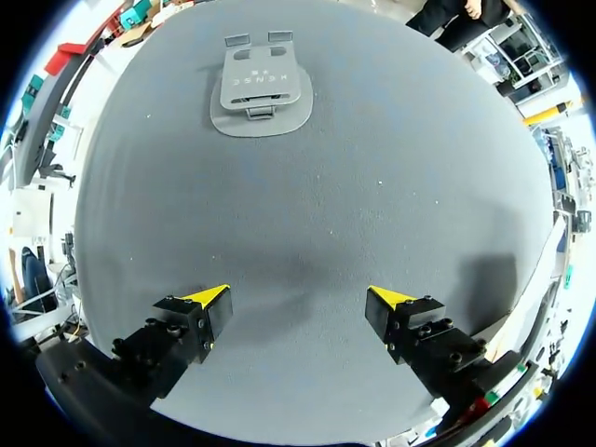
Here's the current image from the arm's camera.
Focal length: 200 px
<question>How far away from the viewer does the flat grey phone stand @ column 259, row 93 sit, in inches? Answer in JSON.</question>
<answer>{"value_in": 4.6}</answer>
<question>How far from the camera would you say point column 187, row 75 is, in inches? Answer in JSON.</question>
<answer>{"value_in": 5.1}</answer>
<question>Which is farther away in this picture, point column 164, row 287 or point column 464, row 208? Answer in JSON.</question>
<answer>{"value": "point column 464, row 208"}</answer>
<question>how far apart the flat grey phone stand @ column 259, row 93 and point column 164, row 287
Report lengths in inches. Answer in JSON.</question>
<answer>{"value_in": 6.5}</answer>
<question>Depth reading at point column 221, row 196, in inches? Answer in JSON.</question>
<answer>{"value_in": 5.1}</answer>
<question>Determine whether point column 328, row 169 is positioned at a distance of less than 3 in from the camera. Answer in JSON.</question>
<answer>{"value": false}</answer>
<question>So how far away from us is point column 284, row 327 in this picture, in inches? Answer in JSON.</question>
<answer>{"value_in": 5.2}</answer>
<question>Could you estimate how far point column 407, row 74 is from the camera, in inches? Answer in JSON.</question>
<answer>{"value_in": 5.9}</answer>
